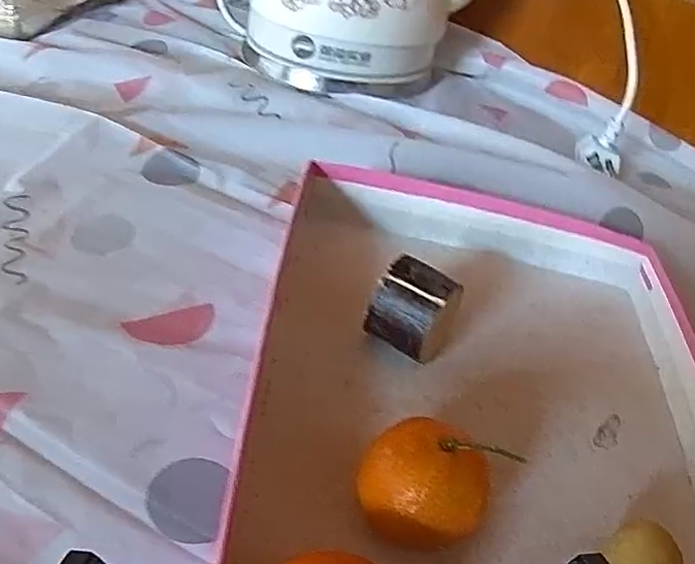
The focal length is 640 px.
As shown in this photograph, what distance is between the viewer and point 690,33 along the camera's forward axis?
45.4cm

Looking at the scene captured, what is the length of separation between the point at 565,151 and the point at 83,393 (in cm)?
39.1

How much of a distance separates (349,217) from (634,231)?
186 millimetres

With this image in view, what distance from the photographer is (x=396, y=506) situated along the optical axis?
0.177 m

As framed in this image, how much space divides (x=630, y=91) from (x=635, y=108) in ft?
0.414

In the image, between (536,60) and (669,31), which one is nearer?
(669,31)

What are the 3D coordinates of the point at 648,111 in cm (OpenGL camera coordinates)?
(26.5, 16.0, -50.7)

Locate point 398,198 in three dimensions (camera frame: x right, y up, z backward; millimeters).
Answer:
(25, 42, -315)

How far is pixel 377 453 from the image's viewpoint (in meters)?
0.186

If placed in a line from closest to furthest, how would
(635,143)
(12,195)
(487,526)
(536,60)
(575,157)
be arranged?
(487,526)
(12,195)
(575,157)
(635,143)
(536,60)

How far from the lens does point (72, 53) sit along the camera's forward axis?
43.2 cm

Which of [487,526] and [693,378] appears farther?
[693,378]

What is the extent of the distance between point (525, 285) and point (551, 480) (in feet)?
0.384

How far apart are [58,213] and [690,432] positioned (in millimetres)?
317

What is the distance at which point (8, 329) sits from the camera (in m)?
0.230

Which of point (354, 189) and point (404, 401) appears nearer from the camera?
point (404, 401)

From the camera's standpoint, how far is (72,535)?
0.563ft

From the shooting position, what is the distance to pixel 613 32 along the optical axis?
489 mm

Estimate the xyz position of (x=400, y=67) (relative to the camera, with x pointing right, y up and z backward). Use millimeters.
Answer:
(40, 164, -463)

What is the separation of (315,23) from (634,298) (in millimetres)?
281

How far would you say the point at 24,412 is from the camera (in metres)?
0.202

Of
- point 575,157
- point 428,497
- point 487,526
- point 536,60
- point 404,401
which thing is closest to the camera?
point 428,497

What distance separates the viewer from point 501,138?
1.312ft
